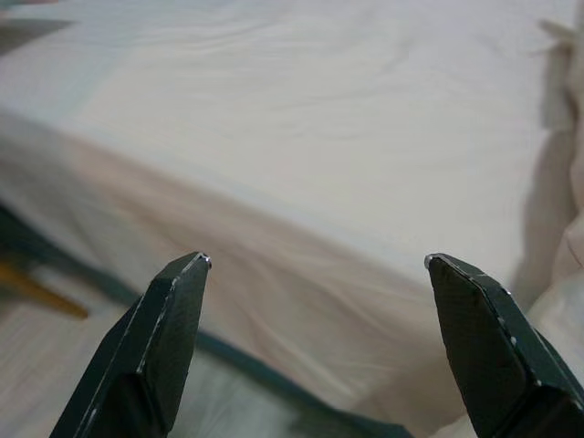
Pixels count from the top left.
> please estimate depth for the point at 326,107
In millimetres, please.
390 mm
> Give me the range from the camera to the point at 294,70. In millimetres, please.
446 mm
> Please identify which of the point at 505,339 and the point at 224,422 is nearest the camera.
the point at 505,339
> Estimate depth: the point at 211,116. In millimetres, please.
365 mm
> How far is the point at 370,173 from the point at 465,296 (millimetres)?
238 mm
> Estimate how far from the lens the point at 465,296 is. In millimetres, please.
89 mm
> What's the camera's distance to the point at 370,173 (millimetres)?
319 mm
